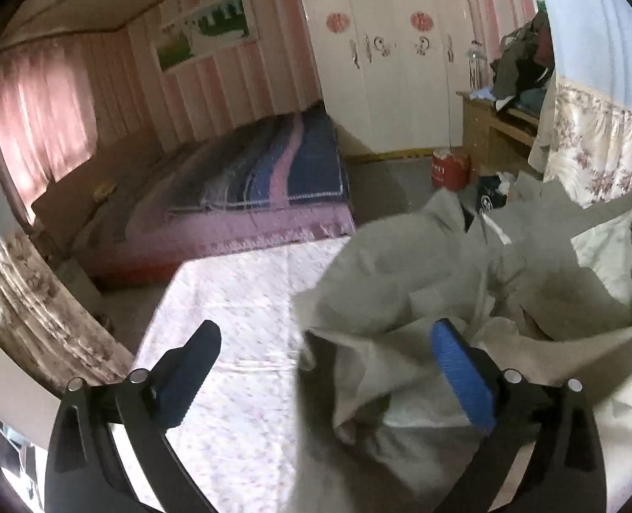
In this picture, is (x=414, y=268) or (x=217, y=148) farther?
(x=217, y=148)

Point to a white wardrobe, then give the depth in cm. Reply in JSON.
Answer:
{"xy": [387, 64], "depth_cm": 175.8}

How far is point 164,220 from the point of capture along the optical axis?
121.3 cm

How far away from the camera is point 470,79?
5.597 feet

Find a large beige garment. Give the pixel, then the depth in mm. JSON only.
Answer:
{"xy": [409, 275], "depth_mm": 220}

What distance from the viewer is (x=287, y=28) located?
1923 millimetres

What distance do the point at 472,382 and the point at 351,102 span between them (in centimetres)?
242.6

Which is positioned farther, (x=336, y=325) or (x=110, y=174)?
(x=110, y=174)

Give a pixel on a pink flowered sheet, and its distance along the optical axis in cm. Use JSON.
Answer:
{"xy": [240, 300], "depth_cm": 32.2}

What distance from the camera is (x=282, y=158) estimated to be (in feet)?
4.301

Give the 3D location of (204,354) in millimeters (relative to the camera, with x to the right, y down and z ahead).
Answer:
(-43, 38, 89)

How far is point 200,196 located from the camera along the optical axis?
118.9 cm

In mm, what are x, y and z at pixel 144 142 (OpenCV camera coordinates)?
(-2110, -1370, 2460)

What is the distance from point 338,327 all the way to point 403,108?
7.966ft

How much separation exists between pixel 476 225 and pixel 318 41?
227.3cm

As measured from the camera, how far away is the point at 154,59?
1968 millimetres

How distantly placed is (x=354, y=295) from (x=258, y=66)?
9.716 feet

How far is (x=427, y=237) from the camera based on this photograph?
0.827 feet

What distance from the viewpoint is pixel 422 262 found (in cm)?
22.7

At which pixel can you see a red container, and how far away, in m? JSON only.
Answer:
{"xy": [449, 170], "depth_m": 1.636}

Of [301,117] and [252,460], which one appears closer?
[252,460]
